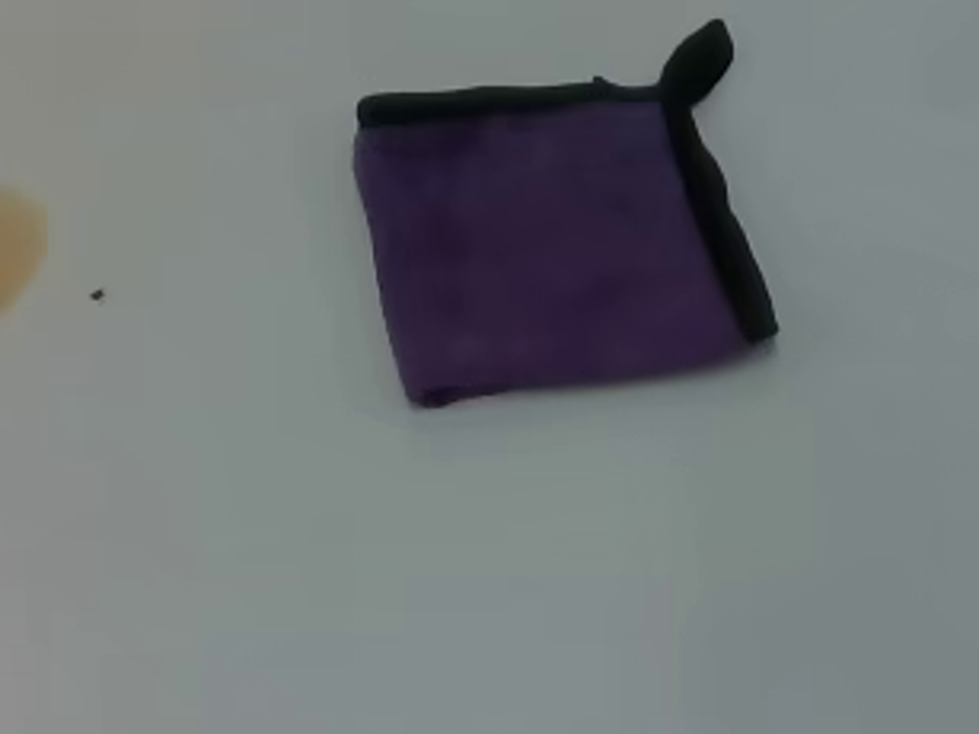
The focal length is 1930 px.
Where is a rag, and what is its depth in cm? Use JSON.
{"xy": [556, 247], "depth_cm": 59.0}
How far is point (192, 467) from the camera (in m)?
0.554
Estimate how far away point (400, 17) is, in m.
0.647
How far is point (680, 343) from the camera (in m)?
0.573
